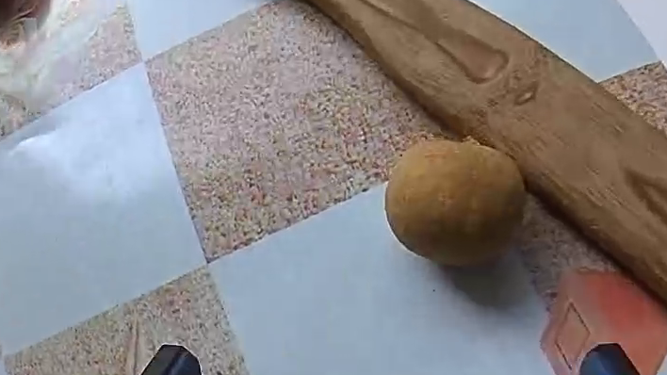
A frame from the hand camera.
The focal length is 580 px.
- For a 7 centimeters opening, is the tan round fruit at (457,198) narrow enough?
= Yep.
